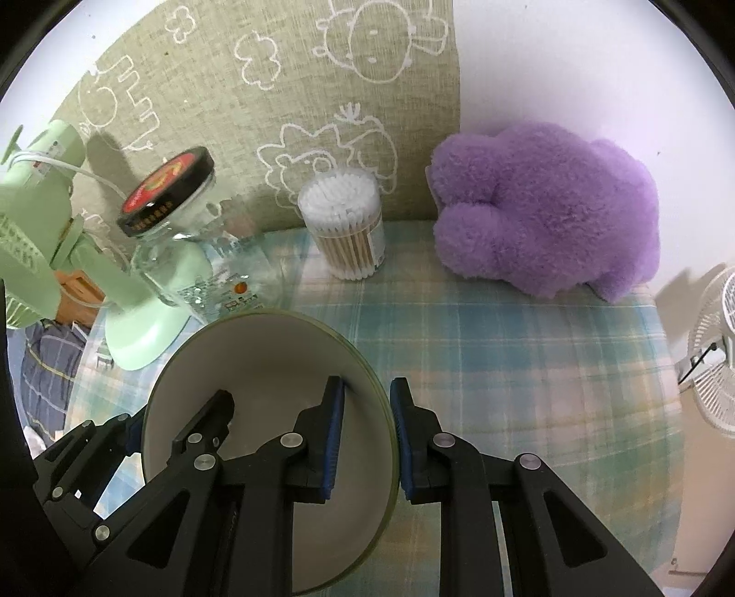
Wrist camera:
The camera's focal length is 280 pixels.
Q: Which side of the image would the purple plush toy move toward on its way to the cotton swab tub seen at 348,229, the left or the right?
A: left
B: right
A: A: left
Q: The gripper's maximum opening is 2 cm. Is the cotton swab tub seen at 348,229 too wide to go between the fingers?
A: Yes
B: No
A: A: Yes
